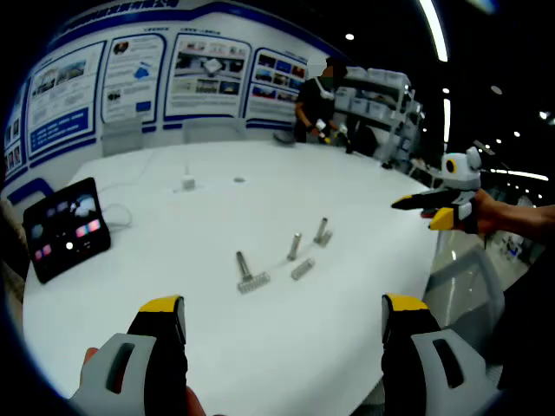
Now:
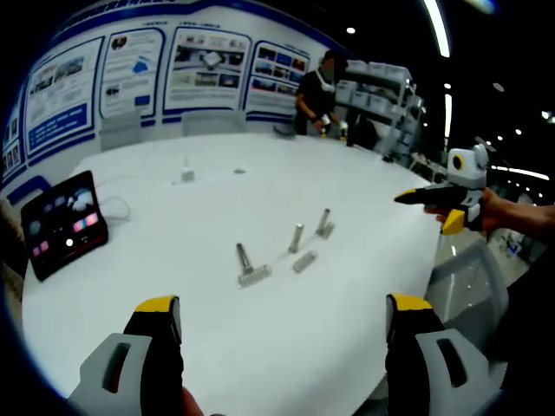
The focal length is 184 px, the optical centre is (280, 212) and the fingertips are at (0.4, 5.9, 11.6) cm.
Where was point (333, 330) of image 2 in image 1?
[331, 334]
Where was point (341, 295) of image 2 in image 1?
[338, 301]
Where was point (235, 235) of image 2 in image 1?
[235, 243]
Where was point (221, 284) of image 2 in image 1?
[221, 290]
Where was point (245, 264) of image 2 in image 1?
[245, 272]
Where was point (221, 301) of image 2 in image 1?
[221, 306]
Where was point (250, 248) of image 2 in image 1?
[249, 255]
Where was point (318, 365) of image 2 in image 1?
[316, 367]
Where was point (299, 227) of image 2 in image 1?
[297, 236]
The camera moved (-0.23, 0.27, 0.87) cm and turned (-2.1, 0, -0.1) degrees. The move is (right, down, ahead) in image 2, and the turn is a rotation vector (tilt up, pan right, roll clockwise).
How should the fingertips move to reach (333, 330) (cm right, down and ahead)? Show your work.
Same point in image 1: (331, 334)
Lens distortion: too large to triangulate
Estimated depth ≈ 20.4 cm
Right of the camera ≈ 7.1 cm
Down from the camera ≈ 15.9 cm
From the fingertips = (right, down, depth) − fingertips = (7.1, 15.9, 20.4) − (0.4, 5.9, 11.6) = (6.7, 10.0, 8.8) cm
If I closed now, would that point be between the fingertips? no
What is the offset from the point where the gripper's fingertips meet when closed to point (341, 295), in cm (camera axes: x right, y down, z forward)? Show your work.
Same point in image 1: (338, 301)
Lens distortion: too large to triangulate
Estimated depth ≈ 25.5 cm
Right of the camera ≈ 9.4 cm
Down from the camera ≈ 13.0 cm
From the fingertips = (right, down, depth) − fingertips = (9.4, 13.0, 25.5) − (0.4, 5.9, 11.6) = (9.0, 7.1, 13.9) cm
If I closed now, would that point be between the fingertips? no
